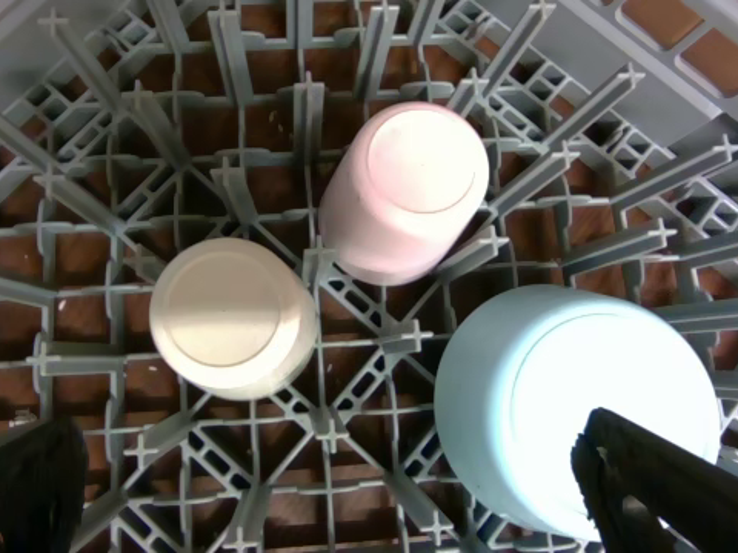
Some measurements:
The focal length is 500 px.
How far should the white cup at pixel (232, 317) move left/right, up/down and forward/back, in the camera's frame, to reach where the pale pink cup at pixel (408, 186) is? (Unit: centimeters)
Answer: right by 6.8 centimetres / up by 5.1 centimetres / forward by 1.3 centimetres
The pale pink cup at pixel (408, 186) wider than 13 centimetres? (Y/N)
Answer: N
